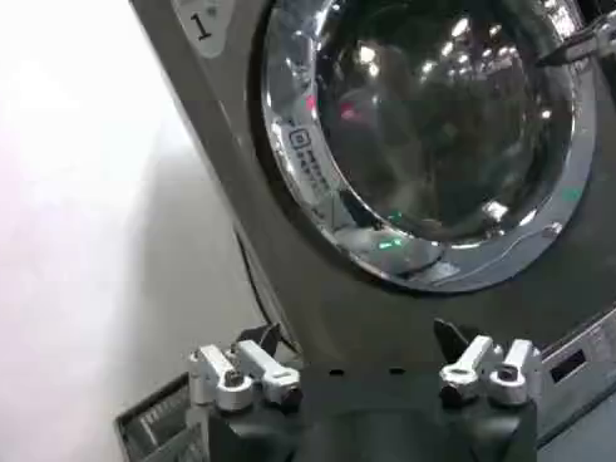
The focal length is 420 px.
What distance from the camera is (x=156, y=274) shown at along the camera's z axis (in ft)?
3.975

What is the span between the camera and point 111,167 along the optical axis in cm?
122.1

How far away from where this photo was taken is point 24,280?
115.3 centimetres

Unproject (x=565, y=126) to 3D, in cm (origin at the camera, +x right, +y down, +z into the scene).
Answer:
(40.4, -16.5, 61.7)

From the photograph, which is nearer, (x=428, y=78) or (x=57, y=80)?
(x=428, y=78)

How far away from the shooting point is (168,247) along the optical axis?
1226mm

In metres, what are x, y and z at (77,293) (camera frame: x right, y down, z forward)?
(-0.622, 0.169, 1.171)

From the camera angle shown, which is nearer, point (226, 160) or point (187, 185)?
point (226, 160)

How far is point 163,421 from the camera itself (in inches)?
39.99

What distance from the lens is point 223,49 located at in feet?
1.815

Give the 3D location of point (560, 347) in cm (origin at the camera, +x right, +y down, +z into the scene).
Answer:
(40.0, 18.4, 62.0)

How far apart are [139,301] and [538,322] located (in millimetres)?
1013

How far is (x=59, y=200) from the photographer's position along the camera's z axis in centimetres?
119.0

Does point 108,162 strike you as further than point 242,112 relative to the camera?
Yes

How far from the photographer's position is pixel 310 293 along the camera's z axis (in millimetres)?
573

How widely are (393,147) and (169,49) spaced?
0.329m

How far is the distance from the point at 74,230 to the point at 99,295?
0.192m

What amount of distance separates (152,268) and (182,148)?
35.9 centimetres

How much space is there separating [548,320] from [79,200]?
46.67 inches

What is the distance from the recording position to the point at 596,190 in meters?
0.655

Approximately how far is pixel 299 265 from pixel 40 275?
91.6 centimetres
